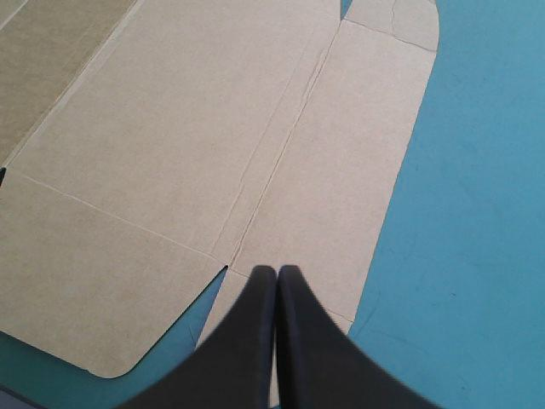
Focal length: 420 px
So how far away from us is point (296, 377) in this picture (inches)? 2.7 inches
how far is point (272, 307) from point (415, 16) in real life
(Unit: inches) 16.6 inches
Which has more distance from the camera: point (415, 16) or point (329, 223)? point (415, 16)
